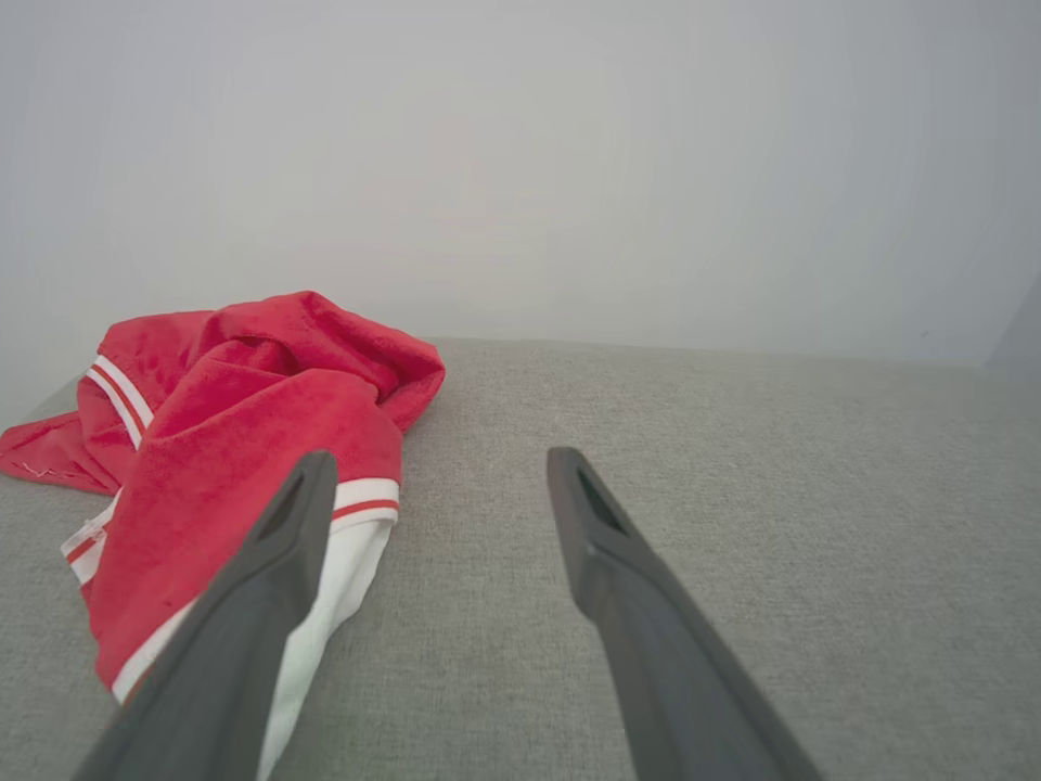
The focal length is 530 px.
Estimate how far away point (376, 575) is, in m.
0.232
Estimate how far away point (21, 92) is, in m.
0.512
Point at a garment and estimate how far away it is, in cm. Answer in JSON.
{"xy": [251, 383], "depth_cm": 24.4}
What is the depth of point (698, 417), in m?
0.332
